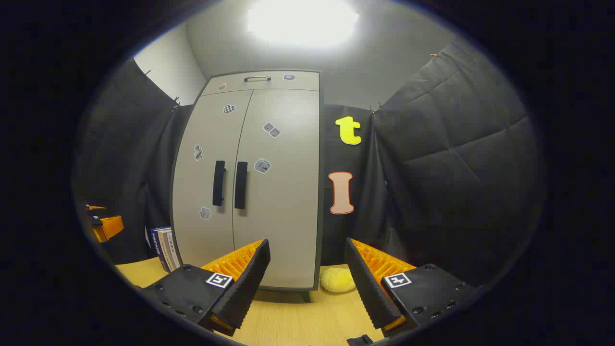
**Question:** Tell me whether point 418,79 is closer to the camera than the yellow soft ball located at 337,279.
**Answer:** no

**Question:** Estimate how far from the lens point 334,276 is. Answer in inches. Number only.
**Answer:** 21.2

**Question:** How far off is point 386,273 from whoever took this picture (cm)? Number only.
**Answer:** 7.5

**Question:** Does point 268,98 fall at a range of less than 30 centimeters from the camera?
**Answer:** no

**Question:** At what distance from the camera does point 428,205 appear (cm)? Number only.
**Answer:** 57.4

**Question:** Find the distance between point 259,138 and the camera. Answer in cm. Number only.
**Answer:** 44.4

